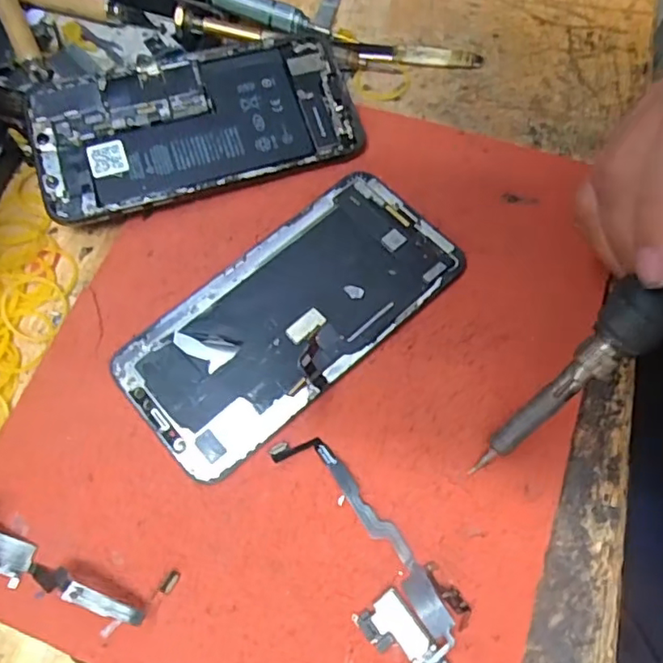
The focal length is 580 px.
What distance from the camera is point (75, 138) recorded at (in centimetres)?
25.6

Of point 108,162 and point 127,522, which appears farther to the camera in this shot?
point 108,162

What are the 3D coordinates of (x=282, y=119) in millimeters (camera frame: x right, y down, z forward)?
(-22, -97, 268)

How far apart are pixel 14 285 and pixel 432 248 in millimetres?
177

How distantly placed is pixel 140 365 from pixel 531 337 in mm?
155

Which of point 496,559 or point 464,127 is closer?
point 496,559

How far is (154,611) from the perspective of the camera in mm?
198

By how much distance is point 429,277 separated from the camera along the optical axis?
9.46 inches

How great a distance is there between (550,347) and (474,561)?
0.09 m

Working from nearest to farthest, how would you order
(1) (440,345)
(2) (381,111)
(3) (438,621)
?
(3) (438,621) < (1) (440,345) < (2) (381,111)

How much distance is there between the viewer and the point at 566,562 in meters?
0.20

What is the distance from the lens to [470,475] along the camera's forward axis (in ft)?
0.70

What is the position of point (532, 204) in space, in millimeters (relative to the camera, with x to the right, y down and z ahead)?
(88, -55, 256)

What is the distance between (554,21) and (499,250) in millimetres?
148

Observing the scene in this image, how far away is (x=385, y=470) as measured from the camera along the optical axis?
214mm

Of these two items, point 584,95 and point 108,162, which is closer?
point 108,162

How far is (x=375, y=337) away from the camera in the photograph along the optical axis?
0.23 meters

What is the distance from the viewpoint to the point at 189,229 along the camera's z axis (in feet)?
0.84

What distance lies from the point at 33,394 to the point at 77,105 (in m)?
0.13

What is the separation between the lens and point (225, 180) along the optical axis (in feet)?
0.84

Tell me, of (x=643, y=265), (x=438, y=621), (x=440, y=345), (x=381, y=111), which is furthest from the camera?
(x=381, y=111)

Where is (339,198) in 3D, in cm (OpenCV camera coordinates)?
(0.3, -5.9, 25.9)
